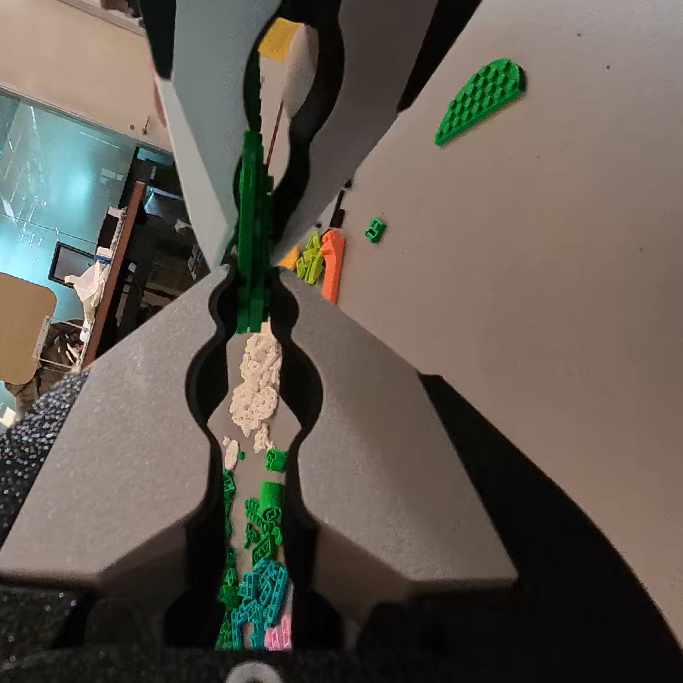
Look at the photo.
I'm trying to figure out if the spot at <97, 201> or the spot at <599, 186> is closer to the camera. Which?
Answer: The spot at <599, 186>
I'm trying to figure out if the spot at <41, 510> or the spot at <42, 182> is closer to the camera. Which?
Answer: The spot at <41, 510>
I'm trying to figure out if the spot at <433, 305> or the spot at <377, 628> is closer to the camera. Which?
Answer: The spot at <377, 628>
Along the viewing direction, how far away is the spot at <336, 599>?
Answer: ~7.7 centimeters
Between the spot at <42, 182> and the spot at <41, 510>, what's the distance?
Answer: ~451.6 centimeters
